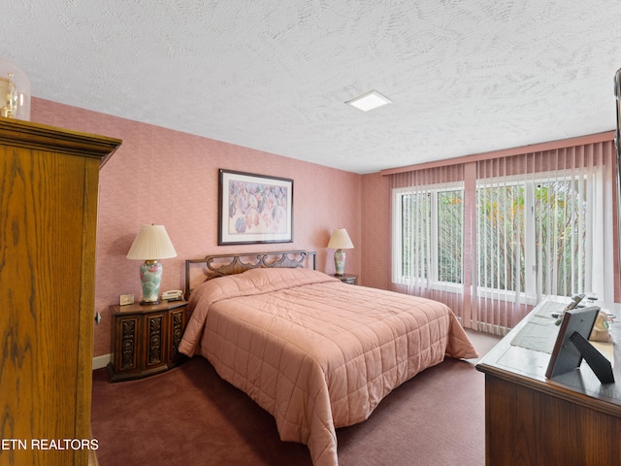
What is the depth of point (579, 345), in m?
1.075
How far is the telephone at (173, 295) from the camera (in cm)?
290.6
